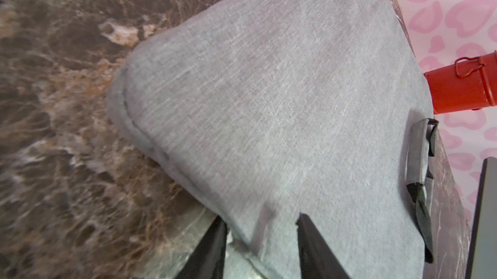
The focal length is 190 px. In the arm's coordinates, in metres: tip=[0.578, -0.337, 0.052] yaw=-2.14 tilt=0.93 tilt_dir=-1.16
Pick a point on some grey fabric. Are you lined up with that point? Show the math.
Grey fabric: at (273, 100)
Going straight down, the gripper lands at: (260, 222)
Error right in the image ≈ 0.007 m
Error up in the image ≈ 0.063 m
Image right, in the arm's axes = (cos(yaw), sin(yaw)) = (cos(-2.14), sin(-2.14)) = (-0.539, -0.842)
Image up, in the arm's axes = (-sin(yaw), cos(yaw)) = (0.842, -0.539)
Move = error right * image right + error up * image up = 0.007 * (-0.539, -0.842) + 0.063 * (0.842, -0.539) = (0.049, -0.040) m
Goal = tip + move = (0.578, -0.337) + (0.049, -0.040) = (0.627, -0.377) m
Length of the move = sqrt(0.049^2 + (-0.040)^2) = 0.063 m
Lined up (within 0.02 m)? 0.063 >= 0.02, so no
